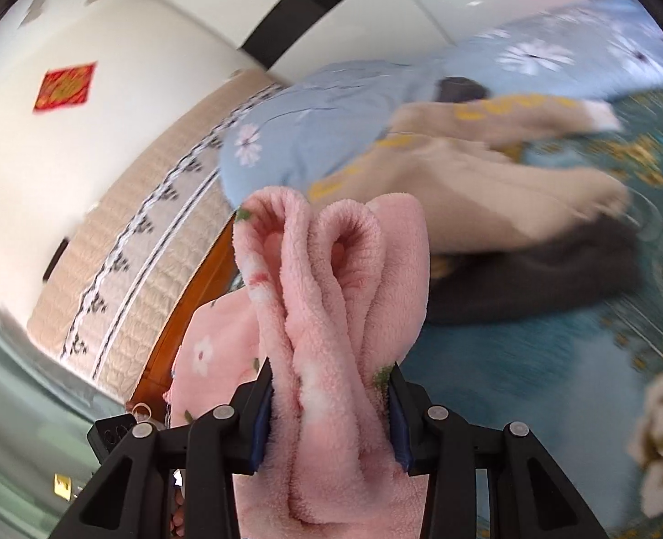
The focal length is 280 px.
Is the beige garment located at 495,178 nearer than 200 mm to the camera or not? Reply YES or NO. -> NO
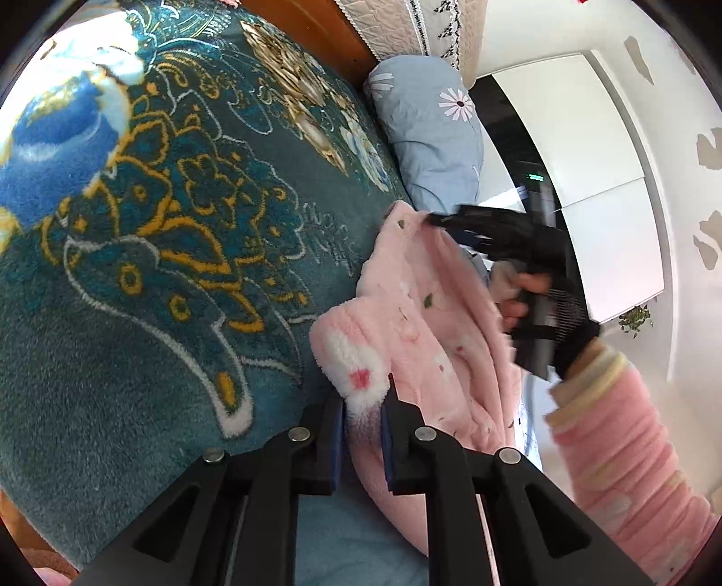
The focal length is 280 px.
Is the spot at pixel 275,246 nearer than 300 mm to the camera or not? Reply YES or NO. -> YES
